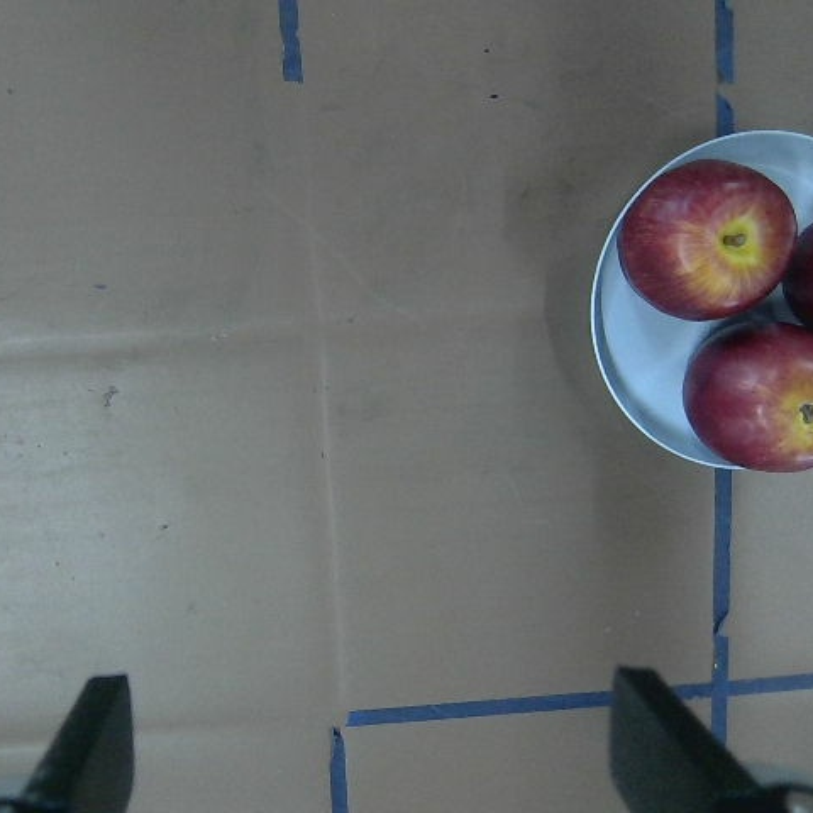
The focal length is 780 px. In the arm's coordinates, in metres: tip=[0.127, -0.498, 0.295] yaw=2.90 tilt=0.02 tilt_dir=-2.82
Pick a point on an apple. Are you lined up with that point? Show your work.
Apple: at (705, 241)
Spot straight below the gripper: (324, 464)
Gap right in the image ≈ 0.180 m
Gap up in the image ≈ 0.117 m
Image right, in the arm's axes = (cos(yaw), sin(yaw)) = (cos(2.90), sin(2.90)) = (-0.971, 0.239)
Image up, in the arm's axes = (-sin(yaw), cos(yaw)) = (-0.239, -0.971)
Move = gap right × image right + gap up × image up = 0.180 × (-0.971, 0.239) + 0.117 × (-0.239, -0.971) = (-0.203, -0.071) m
Goal = tip + move = (0.127, -0.498) + (-0.203, -0.071) = (-0.076, -0.569) m
Distance to move = √((-0.203)² + (-0.071)²) = 0.215 m
Lined up (within 0.02 m)? 0.215 ≥ 0.02, so no
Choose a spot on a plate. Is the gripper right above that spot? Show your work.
Plate: at (646, 346)
Spot straight below the gripper: (324, 464)
Gap right in the image ≈ 0.182 m
Gap up in the image ≈ 0.067 m
Image right, in the arm's axes = (cos(yaw), sin(yaw)) = (cos(2.90), sin(2.90)) = (-0.971, 0.239)
Image up, in the arm's axes = (-sin(yaw), cos(yaw)) = (-0.239, -0.971)
Move = gap right × image right + gap up × image up = 0.182 × (-0.971, 0.239) + 0.067 × (-0.239, -0.971) = (-0.193, -0.022) m
Goal = tip + move = (0.127, -0.498) + (-0.193, -0.022) = (-0.066, -0.520) m
Distance to move = √((-0.193)² + (-0.022)²) = 0.194 m
Lined up (within 0.02 m)? 0.194 ≥ 0.02, so no
